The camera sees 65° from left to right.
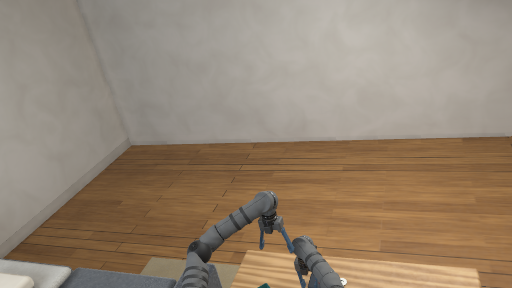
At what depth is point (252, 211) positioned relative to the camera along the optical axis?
1.611 metres

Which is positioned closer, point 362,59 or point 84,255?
point 84,255

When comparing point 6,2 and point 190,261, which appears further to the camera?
point 6,2

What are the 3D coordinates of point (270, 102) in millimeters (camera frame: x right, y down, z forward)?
(177, -507, 4940)

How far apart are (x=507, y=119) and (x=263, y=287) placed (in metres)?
3.434

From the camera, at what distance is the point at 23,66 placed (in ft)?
14.348

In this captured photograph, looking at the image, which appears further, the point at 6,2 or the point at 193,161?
the point at 193,161

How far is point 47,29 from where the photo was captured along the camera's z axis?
467.2 centimetres

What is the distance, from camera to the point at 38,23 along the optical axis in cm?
456.1

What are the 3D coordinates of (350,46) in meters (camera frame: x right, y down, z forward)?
(1.007, -1.039, 4.311)

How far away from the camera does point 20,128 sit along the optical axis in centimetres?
432.5

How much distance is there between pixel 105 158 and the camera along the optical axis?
5.501 m

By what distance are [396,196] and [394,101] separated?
47.68 inches

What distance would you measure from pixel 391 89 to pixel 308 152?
3.826 ft

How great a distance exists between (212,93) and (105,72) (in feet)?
5.161

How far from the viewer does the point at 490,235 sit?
122.32 inches

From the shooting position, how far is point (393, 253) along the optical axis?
3138mm

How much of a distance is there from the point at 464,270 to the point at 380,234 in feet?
4.394

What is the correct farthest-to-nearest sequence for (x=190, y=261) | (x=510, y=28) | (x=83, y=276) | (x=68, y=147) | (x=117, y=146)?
(x=117, y=146)
(x=68, y=147)
(x=510, y=28)
(x=83, y=276)
(x=190, y=261)

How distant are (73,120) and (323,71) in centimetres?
309.5

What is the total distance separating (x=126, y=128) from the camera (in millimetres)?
5883

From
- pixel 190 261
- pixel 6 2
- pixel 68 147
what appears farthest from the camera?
pixel 68 147

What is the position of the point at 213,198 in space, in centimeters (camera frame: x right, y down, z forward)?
(-45.4, 58.2, 431.7)
